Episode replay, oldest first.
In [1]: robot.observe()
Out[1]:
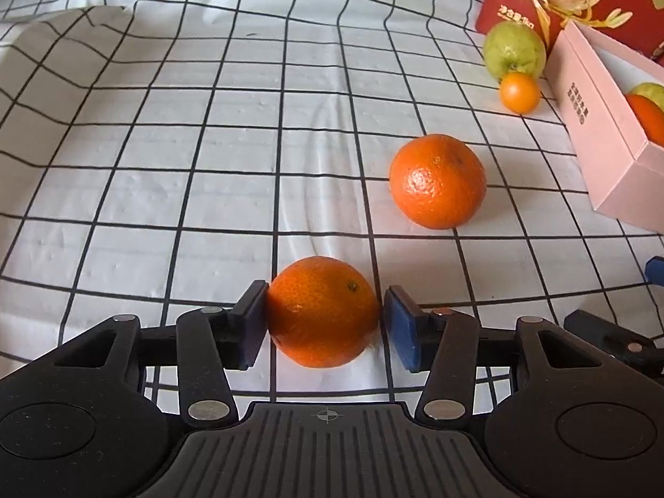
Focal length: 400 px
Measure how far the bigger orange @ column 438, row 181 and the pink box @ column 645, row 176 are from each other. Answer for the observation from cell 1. 6.2 in
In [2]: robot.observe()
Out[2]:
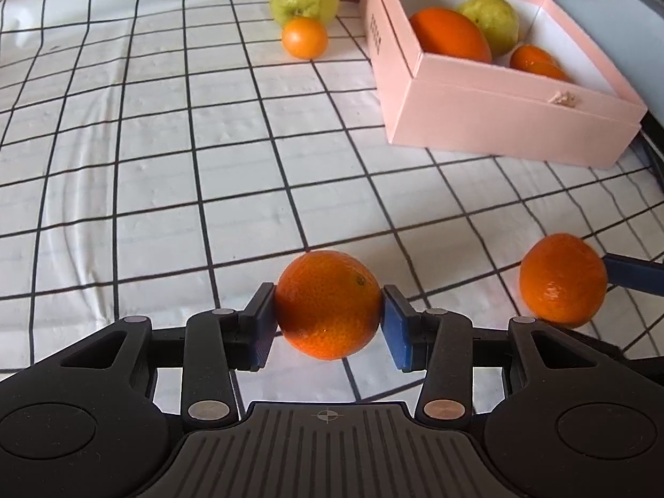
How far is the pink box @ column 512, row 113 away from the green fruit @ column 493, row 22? 5.1 in
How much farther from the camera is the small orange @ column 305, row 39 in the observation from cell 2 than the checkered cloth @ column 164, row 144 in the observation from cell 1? 2.2 in
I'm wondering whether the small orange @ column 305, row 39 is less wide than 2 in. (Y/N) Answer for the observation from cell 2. Y
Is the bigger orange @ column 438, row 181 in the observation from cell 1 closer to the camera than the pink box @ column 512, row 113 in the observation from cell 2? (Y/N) Y
